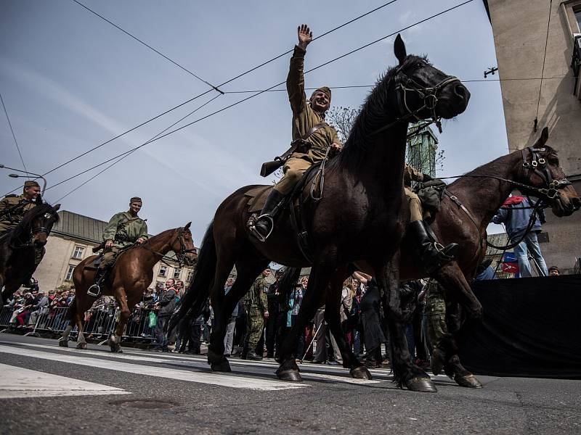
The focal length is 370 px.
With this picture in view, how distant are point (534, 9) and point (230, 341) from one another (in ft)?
64.9

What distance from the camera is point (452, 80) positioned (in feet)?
11.5

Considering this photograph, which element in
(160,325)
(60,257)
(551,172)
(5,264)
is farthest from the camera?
(60,257)

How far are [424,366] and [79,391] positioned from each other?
7592mm

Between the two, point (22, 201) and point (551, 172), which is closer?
point (551, 172)

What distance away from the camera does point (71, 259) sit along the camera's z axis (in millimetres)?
59000

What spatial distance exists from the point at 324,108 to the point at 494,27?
59.5 feet

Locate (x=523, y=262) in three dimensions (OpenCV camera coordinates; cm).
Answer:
(512, 98, 819)

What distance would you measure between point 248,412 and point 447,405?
53.4 inches

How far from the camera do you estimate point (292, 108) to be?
4.81 meters

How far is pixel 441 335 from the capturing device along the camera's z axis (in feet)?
20.2

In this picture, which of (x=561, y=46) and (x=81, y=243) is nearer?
(x=561, y=46)

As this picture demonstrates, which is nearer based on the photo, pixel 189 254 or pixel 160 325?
pixel 189 254

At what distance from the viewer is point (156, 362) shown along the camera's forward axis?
4.66m

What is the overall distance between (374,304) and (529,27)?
673 inches

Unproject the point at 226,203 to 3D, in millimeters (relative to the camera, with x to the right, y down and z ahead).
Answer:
(-913, -201, 5293)

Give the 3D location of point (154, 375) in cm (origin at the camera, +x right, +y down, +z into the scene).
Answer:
(-99, 115, 271)

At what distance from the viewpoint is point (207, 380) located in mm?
2680

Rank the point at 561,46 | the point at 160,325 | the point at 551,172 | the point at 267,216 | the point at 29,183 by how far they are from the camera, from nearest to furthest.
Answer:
the point at 267,216, the point at 551,172, the point at 29,183, the point at 160,325, the point at 561,46

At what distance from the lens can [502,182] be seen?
18.2 ft

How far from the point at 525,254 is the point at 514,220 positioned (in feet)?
3.38

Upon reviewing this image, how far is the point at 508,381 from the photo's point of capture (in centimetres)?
505

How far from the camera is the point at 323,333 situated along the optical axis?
9.85 metres
